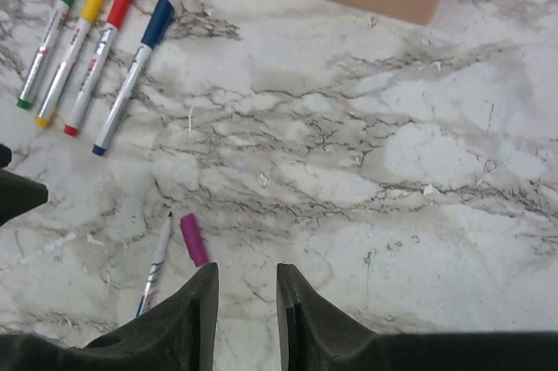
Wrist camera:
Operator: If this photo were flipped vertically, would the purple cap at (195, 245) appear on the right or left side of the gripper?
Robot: Left
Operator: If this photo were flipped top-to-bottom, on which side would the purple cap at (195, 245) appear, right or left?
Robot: Left
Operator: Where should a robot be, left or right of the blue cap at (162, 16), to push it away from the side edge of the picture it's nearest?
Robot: Left
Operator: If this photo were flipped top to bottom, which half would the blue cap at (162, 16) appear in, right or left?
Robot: Left
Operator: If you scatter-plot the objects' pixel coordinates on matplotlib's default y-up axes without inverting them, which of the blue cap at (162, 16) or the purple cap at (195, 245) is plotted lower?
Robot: The blue cap
